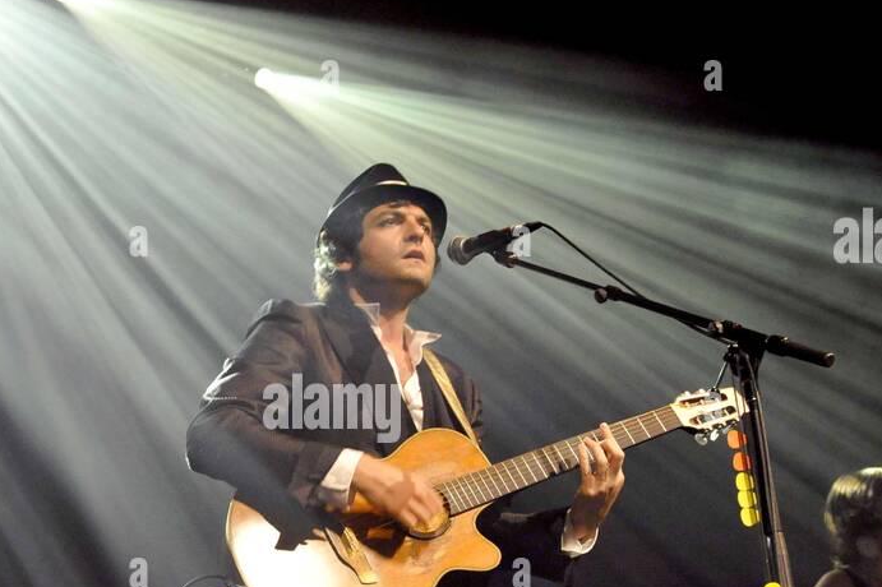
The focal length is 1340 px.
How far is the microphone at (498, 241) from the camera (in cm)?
364.0
